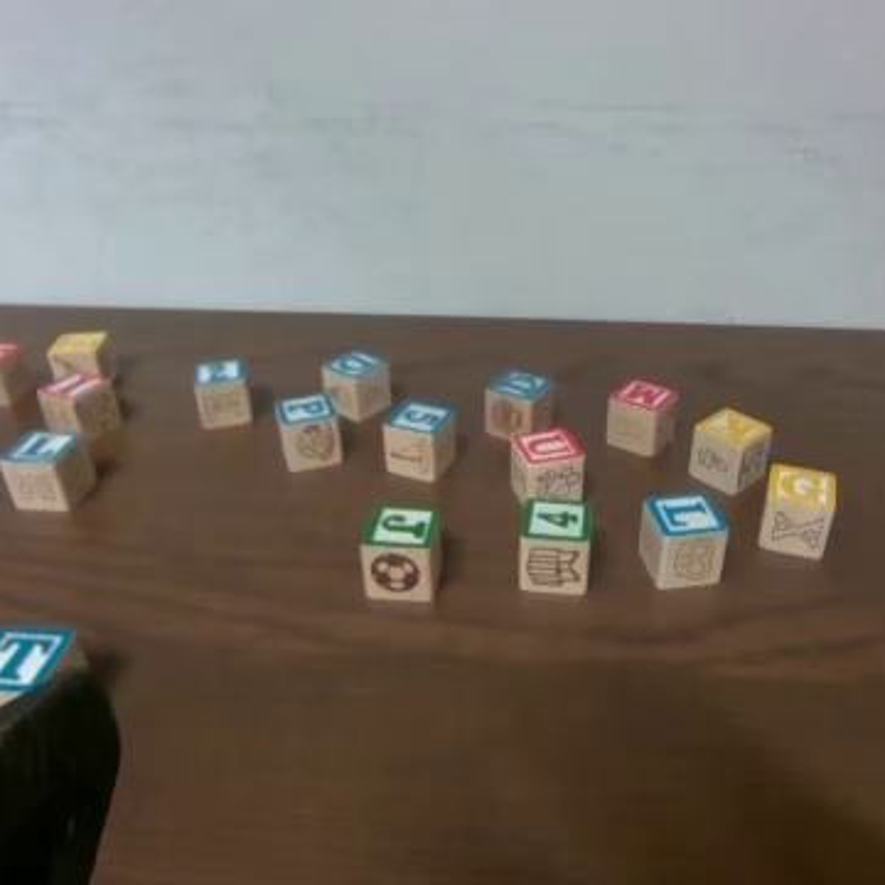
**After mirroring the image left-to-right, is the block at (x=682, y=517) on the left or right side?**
Left.

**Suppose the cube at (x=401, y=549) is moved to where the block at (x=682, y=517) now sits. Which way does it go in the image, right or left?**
Right.

